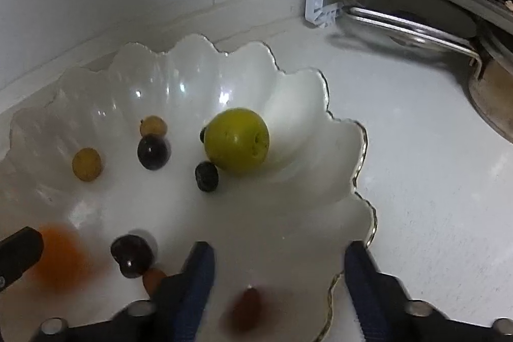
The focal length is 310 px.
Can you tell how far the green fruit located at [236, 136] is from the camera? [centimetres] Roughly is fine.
around 21 centimetres
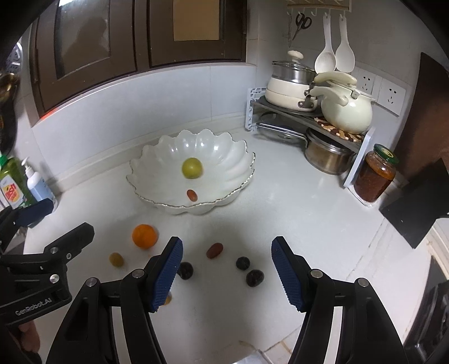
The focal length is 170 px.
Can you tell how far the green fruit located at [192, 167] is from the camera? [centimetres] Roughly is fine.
around 39 centimetres
